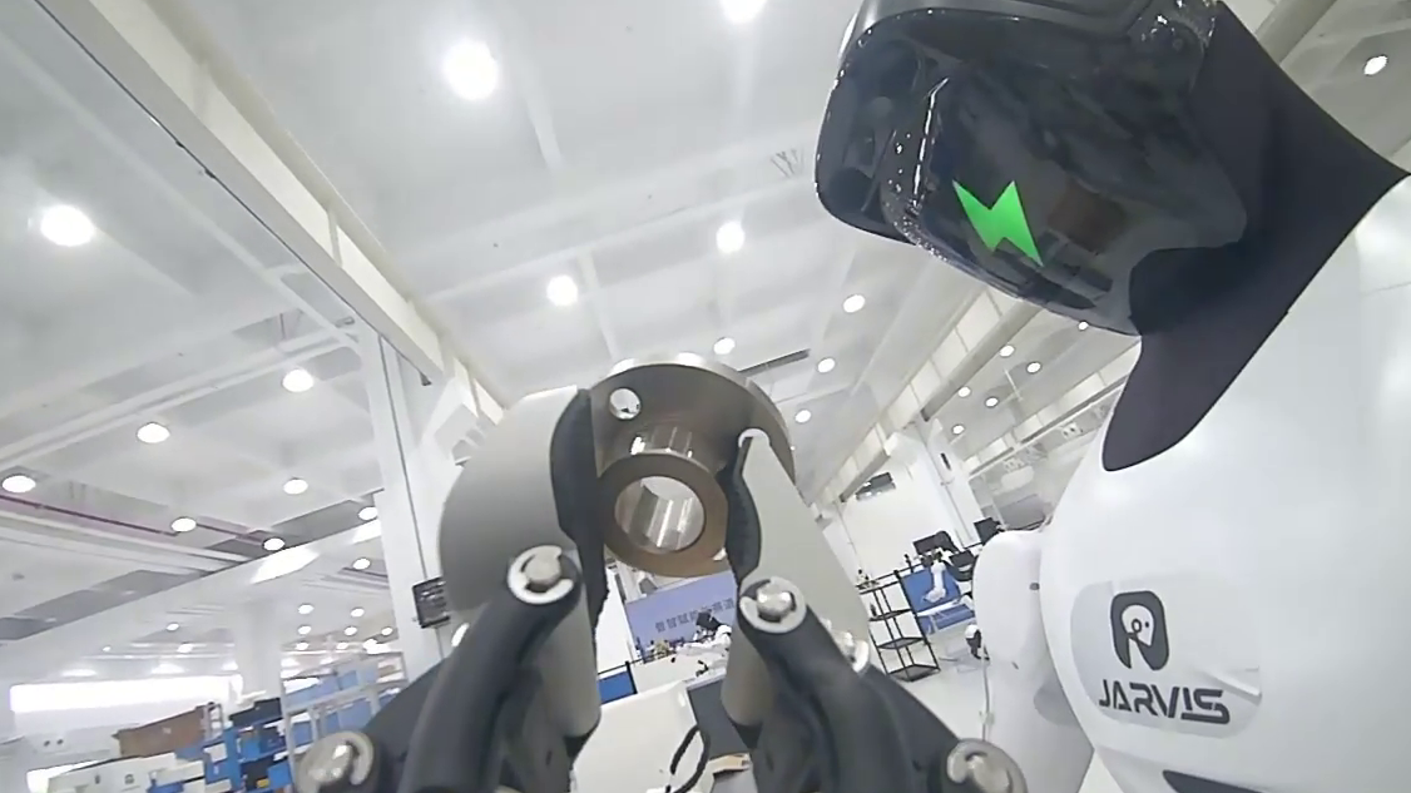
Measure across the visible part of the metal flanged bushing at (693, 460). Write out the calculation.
Physical size ≈ 4.8 cm
Opposite edges: (685, 356), (702, 574)
Size in the image = √((702 - 685)² + (574 - 356)²) = 219 px
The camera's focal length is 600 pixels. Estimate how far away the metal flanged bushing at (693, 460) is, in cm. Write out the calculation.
Depth = focal length × physical size / size in the image = 600 × 4.8 / 219 = 13.2 cm
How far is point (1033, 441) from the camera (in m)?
7.572
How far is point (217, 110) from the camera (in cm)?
347.8
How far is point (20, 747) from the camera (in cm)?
508.9
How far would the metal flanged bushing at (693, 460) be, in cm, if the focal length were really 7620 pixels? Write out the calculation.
Depth = focal length × physical size / size in the image = 7620 × 4.8 / 219 = 167.0 cm
